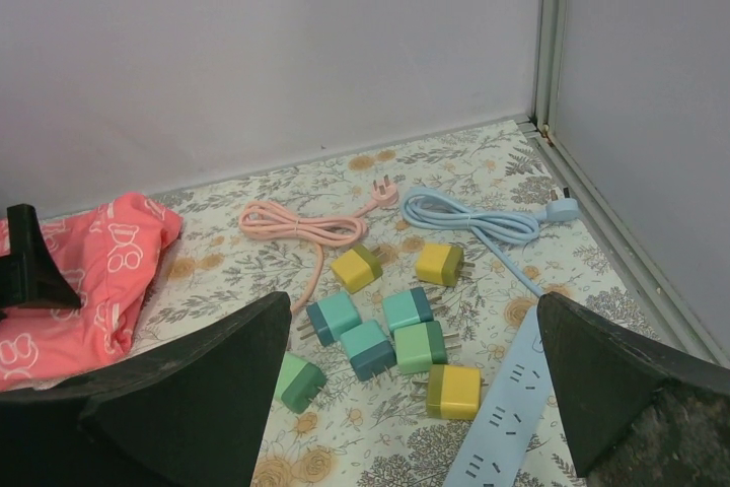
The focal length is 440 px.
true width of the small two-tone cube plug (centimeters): 4
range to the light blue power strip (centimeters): 34
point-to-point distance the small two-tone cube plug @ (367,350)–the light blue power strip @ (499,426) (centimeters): 14
